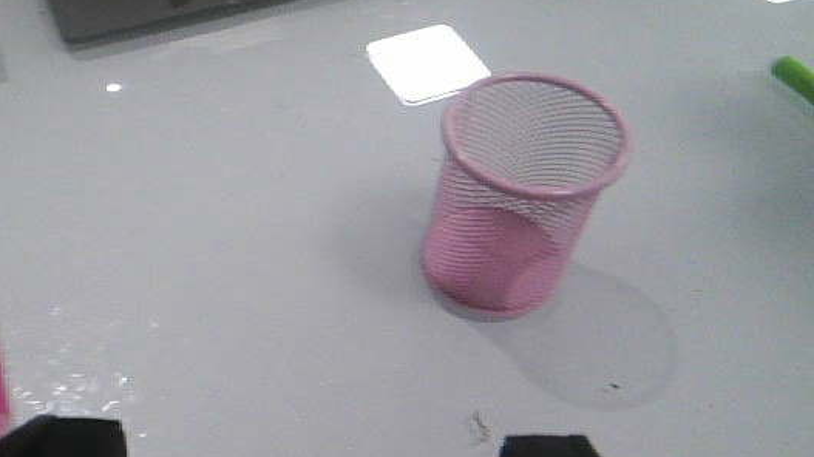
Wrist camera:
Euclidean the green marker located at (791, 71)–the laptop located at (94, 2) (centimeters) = 50.4
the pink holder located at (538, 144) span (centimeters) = 12.3
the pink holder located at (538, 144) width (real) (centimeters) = 7.7
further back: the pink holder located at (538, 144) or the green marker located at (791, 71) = green marker
